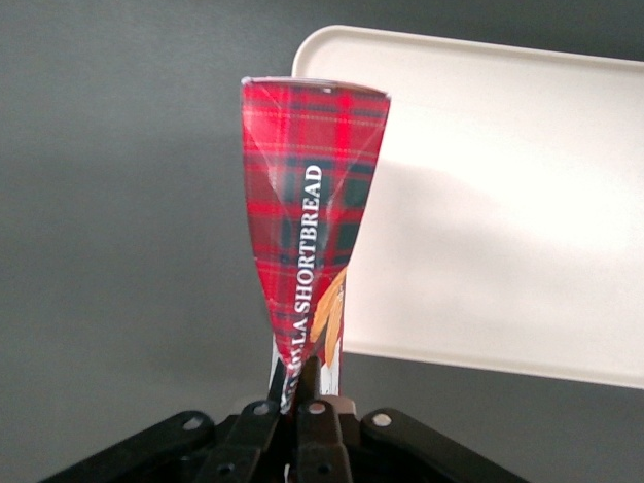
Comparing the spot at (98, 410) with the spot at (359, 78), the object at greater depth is the spot at (98, 410).
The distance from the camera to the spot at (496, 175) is 324 mm.
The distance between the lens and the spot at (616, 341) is 350 mm.
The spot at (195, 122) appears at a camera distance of 330 mm.
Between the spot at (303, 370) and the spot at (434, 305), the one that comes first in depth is the spot at (303, 370).
